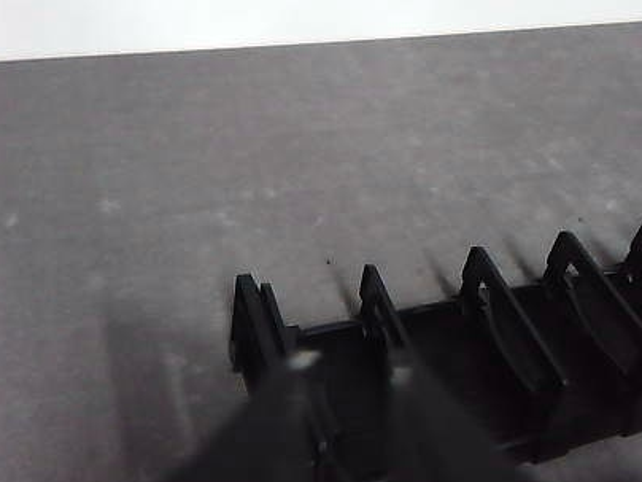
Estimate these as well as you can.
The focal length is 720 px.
1. Depth to the spot at pixel 274,309, please.
15.5 inches
2. depth of the spot at pixel 247,419
3.9 inches
3. Order the spot at pixel 409,253 and the spot at pixel 234,50 by distance to the camera: which is closest?
the spot at pixel 409,253
4. What's the as-the-crow-flies distance from the spot at pixel 235,323 to the spot at pixel 247,419?
13.1 inches
